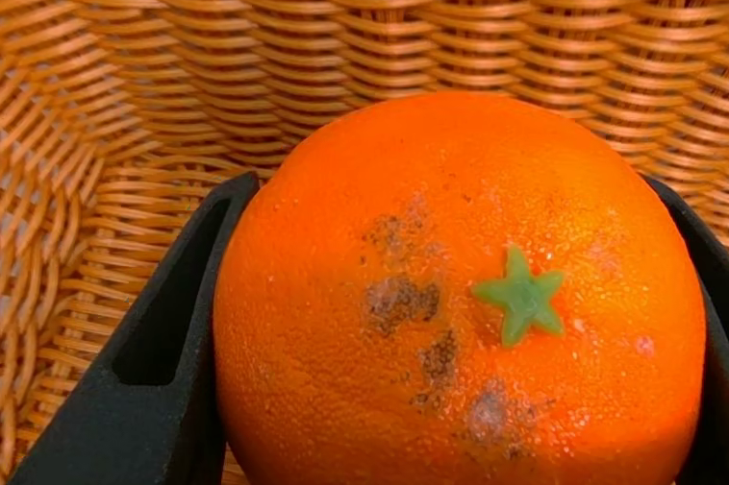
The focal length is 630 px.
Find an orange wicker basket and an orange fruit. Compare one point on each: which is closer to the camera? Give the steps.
Orange wicker basket: at (73, 46), depth: about 17.8 cm
Orange fruit: at (458, 312), depth: about 6.8 cm
Comparison: 6.8 < 17.8
Answer: orange fruit
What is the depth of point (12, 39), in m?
0.171
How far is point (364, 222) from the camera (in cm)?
7.3
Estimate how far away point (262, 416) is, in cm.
7.4
